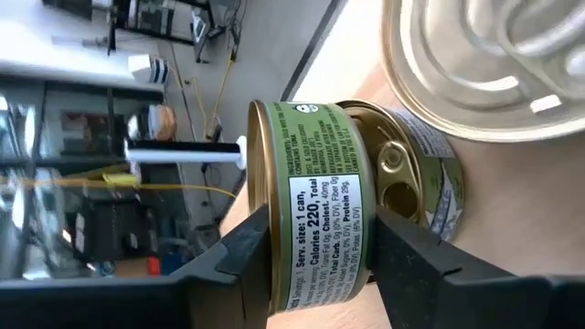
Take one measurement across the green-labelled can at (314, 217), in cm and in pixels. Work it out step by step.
True size ≈ 6.9 cm
Opposite edges: (297, 103), (328, 304)
Size in the image = √((328 - 297)² + (304 - 103)²) = 203 px
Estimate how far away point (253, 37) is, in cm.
245.7
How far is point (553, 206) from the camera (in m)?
0.108
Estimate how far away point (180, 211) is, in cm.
313.7
